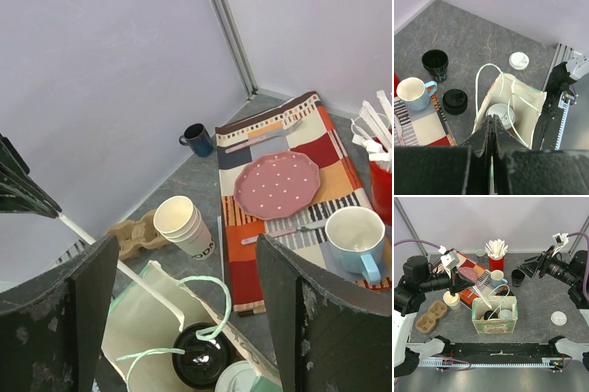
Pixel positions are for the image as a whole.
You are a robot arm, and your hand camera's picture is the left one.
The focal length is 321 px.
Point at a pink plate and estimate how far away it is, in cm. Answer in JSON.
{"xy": [278, 184], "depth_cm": 73.6}
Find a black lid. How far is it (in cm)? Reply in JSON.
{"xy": [206, 356], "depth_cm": 45.5}
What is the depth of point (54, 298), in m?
0.08
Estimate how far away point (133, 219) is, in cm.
90.1
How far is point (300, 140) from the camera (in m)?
0.80
